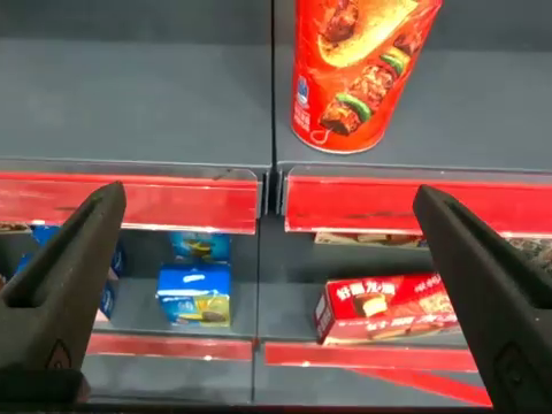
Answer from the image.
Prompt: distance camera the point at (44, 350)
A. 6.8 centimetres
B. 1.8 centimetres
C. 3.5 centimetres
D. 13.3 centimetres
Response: A

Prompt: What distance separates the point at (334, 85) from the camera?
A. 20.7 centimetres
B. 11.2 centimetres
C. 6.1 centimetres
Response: A

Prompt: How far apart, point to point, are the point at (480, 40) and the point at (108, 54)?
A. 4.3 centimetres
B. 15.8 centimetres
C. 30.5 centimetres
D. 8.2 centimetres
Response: C

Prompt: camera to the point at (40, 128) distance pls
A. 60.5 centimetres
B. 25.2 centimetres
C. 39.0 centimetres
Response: B

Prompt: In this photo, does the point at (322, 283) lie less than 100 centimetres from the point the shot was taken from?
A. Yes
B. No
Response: A

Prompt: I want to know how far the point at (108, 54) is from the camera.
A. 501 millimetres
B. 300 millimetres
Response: B

